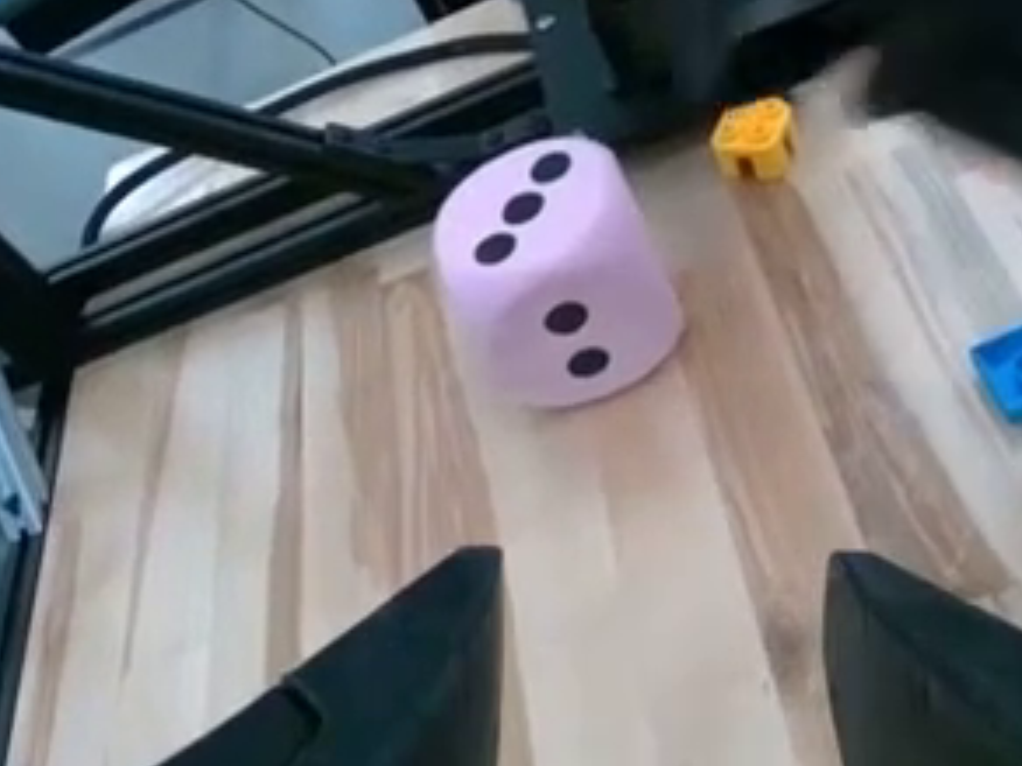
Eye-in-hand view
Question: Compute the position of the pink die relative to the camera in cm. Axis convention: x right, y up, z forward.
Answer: [-0.6, 5.2, 41.9]

